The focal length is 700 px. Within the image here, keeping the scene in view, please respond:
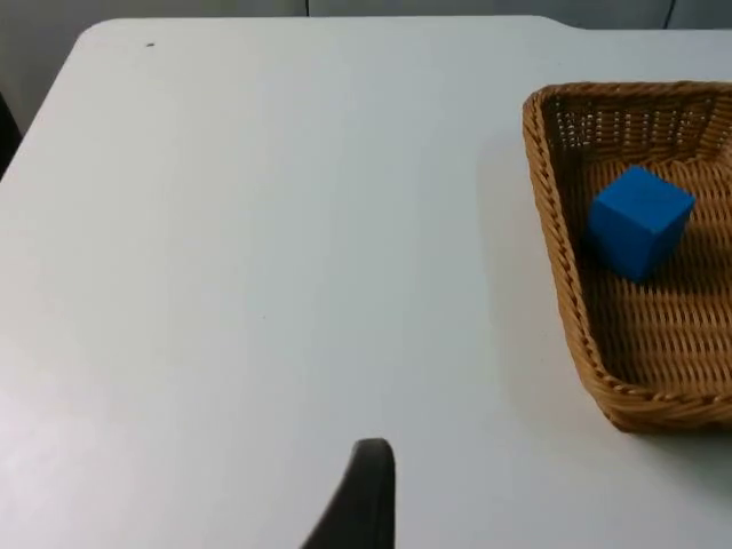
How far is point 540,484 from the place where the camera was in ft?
1.37

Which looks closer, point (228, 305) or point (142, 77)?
point (228, 305)

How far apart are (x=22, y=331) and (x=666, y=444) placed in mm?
438

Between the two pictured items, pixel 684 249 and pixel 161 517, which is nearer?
pixel 161 517

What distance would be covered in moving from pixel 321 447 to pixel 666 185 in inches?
11.60

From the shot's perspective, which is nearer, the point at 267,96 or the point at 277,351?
the point at 277,351

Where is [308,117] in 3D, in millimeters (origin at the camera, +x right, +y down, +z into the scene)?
(-58, -159, 658)

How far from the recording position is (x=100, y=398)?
1.523 ft

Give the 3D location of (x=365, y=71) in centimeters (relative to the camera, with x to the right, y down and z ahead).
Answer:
(-0.5, -21.6, 70.6)

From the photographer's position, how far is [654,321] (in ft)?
1.58

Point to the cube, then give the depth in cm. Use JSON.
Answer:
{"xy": [641, 220], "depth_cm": 46.9}

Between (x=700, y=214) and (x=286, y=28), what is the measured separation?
46.5cm

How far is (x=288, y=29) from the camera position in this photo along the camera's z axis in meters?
0.76

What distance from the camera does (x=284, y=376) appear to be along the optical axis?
47.1 cm

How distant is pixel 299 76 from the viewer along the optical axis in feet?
2.31

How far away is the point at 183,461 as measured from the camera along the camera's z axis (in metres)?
0.43

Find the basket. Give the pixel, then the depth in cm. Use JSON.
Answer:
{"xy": [556, 240], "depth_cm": 46.5}

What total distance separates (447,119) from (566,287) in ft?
0.87

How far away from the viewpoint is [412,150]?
0.62 meters
